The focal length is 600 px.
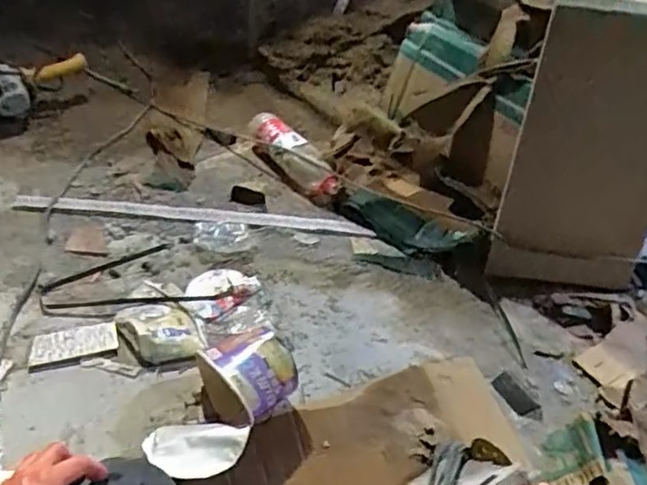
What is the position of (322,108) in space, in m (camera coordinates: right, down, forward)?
(-0.003, -0.397, 1.783)

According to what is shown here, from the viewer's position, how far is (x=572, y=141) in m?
1.142

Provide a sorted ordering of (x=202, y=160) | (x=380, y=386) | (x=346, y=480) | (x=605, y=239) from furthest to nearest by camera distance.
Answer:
(x=202, y=160) > (x=605, y=239) > (x=380, y=386) > (x=346, y=480)

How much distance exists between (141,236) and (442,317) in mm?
631

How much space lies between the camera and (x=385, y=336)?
3.567ft

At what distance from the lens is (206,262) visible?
47.25 inches

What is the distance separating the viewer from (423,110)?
56.93 inches

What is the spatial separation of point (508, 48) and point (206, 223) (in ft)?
2.479

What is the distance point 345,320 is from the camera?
1118 mm

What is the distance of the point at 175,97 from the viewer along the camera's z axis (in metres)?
1.647

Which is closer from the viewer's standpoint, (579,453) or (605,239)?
(579,453)

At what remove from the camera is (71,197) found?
135.4cm

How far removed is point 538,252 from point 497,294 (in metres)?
0.120

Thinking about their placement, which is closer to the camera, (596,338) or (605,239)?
(596,338)

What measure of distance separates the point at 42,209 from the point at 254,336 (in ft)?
2.125

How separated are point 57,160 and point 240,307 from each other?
0.670m

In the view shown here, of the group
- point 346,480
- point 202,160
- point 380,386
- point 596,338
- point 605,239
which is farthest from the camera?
point 202,160

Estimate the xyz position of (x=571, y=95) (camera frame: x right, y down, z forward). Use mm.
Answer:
(444, -263, 1083)

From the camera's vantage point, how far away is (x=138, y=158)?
142.7cm

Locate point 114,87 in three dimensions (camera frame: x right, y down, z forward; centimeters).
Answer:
(-64.9, -48.0, 185.7)

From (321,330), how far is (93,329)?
401mm

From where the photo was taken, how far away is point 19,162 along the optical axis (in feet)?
4.646

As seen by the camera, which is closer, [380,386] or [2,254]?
[380,386]
